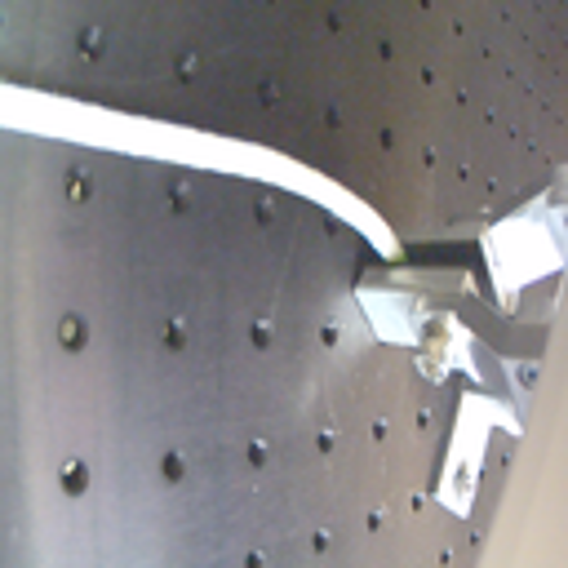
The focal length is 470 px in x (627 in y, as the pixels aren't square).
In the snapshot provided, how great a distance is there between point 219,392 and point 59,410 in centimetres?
3.9

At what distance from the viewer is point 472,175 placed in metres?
0.18

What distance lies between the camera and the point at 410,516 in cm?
15.9

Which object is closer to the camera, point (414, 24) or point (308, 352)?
point (308, 352)

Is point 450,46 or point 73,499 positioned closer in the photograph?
point 73,499

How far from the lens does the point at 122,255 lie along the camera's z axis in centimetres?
10.0

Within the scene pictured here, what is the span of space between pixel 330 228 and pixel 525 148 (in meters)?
0.15

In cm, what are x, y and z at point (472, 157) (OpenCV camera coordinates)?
(8.2, -4.0, 18.5)

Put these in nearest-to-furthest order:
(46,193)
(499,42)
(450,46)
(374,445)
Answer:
(46,193), (374,445), (450,46), (499,42)

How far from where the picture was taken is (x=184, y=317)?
109 mm

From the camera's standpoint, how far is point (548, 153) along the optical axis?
237mm

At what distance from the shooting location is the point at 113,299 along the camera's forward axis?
99 mm

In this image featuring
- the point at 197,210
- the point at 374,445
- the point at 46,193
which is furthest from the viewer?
the point at 374,445

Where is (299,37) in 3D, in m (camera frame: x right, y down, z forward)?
(0.006, -0.054, 0.130)

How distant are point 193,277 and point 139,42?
0.04 m

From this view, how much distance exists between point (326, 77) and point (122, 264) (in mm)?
75

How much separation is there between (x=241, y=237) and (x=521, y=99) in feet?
0.59

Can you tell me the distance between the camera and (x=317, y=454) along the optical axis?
0.13m

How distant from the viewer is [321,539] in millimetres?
134

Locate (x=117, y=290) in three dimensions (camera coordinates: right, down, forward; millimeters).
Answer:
(-36, 1, 100)

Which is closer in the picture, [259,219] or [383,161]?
[259,219]

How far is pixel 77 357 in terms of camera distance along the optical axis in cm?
9.5

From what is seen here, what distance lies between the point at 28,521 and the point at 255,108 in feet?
0.31
